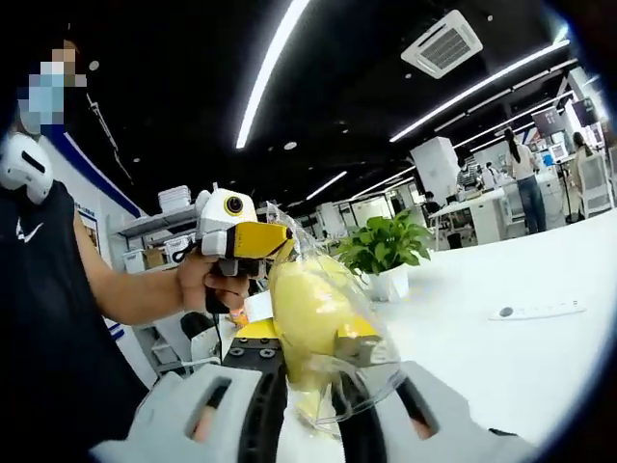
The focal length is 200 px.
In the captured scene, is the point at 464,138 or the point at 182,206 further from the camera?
the point at 464,138

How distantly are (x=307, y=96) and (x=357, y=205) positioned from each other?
347.4cm

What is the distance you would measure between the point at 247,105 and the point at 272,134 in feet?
3.192

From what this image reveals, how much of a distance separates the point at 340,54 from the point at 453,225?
3.366 metres

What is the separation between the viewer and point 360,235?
2.238ft

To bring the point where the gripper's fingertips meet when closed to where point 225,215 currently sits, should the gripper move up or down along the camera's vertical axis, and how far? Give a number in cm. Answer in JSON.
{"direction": "up", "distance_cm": 7.1}

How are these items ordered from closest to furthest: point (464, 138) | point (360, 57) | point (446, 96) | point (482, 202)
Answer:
point (360, 57)
point (482, 202)
point (446, 96)
point (464, 138)

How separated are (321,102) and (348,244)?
2.524m

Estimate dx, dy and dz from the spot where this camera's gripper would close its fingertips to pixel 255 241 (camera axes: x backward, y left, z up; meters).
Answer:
(-0.022, 0.052, 0.045)

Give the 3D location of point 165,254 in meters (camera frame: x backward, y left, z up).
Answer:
(-1.800, 1.579, -0.283)

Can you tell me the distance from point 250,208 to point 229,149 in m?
3.175

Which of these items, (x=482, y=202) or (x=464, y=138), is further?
(x=464, y=138)

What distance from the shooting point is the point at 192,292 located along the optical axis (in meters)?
0.230

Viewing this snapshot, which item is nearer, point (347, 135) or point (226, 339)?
point (226, 339)

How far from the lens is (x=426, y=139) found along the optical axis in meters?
4.385

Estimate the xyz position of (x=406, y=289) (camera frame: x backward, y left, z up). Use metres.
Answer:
(-0.689, -0.367, -0.235)

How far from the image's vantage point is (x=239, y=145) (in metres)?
2.663

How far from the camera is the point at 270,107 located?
7.513 feet

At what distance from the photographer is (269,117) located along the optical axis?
249.8 centimetres

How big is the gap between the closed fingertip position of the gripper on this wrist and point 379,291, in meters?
0.658

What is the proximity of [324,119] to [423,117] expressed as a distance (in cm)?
200.4

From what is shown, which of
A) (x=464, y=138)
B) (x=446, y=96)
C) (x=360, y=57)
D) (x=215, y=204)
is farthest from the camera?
(x=464, y=138)

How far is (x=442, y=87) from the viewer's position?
221.8 centimetres

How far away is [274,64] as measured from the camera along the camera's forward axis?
4.754ft

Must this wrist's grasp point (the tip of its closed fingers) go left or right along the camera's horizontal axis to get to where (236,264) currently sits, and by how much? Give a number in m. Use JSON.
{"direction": "left", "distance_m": 0.079}

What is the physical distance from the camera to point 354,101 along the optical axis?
2572 mm

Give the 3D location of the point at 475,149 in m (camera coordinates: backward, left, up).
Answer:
(-4.083, -4.802, 2.297)
